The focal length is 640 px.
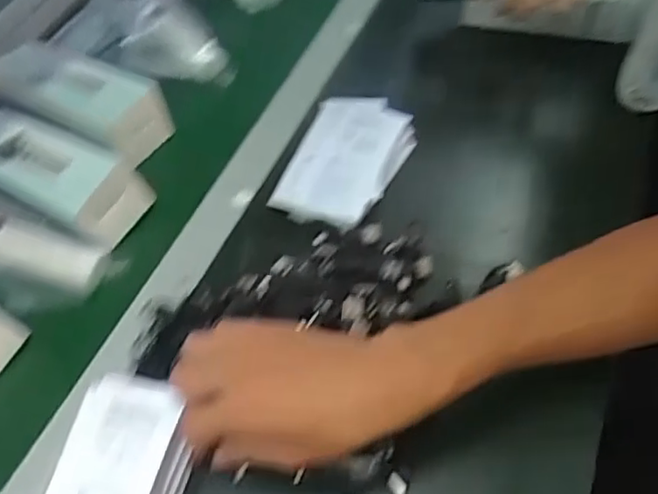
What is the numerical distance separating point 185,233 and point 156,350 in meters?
0.10

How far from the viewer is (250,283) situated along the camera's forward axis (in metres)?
0.49

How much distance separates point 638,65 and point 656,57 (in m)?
0.01

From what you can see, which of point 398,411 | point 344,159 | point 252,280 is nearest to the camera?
point 398,411

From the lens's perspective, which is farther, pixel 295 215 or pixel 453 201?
pixel 453 201

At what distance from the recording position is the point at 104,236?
0.52 m

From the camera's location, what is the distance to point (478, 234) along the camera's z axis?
0.55m

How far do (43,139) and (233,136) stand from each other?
9.22 inches

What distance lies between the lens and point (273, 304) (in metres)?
0.44

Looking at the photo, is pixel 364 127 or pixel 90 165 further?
pixel 364 127

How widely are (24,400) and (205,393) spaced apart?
0.731 ft

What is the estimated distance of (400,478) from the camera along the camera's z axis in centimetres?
39.3

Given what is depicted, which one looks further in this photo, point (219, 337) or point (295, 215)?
point (295, 215)

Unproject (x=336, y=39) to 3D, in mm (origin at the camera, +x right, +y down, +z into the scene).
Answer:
(9, -226, 701)

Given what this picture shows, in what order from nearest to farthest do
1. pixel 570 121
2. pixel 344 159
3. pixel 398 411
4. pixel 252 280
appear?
pixel 398 411, pixel 252 280, pixel 344 159, pixel 570 121

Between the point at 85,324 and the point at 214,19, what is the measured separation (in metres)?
0.42

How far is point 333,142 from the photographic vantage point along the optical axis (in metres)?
0.55

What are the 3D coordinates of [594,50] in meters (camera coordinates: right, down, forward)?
(0.265, -0.196, 0.644)

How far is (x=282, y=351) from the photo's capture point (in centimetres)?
35.9

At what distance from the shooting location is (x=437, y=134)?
0.66 metres

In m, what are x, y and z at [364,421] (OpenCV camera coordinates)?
(0.019, 0.094, 0.346)

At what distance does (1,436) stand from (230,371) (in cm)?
24.9

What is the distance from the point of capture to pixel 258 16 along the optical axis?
2.471 ft
